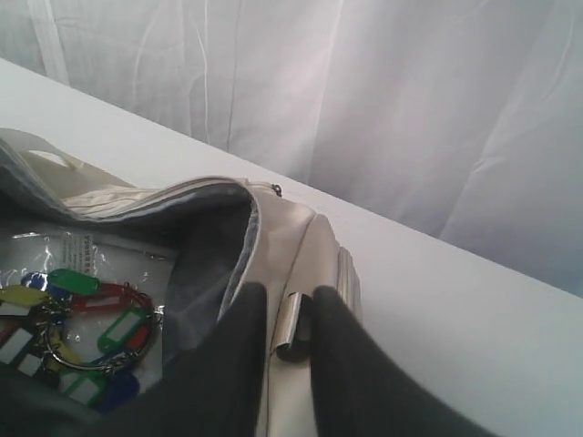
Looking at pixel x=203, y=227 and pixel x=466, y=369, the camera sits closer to pixel x=203, y=227.
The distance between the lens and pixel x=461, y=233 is 74 cm.
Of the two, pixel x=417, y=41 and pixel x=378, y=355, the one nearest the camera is pixel x=378, y=355.
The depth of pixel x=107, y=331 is 39 cm.
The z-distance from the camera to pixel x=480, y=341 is 55 cm.
